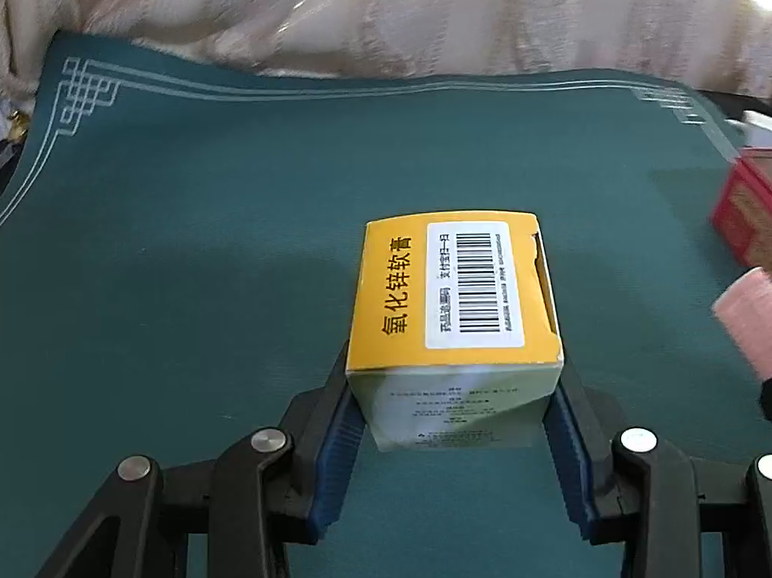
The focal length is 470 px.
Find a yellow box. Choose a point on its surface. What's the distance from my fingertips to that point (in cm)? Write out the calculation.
Where the fingertips would meet: pixel (453, 350), depth ≈ 13.1 cm
Yellow box: pixel (456, 354), depth ≈ 9.3 cm
Ahead = object depth − fingertip depth = 9.3 − 13.1 = -3.8 cm
Right of the fingertips ≈ 0.1 cm
Down from the fingertips ≈ -0.9 cm
Distance = √(ahead² + right² + down²) = √((-3.8)² + 0.1² + (-0.9)²) = 3.9 cm
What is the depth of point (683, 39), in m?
0.519
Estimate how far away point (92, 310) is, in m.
0.227
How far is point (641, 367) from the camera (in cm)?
22.2
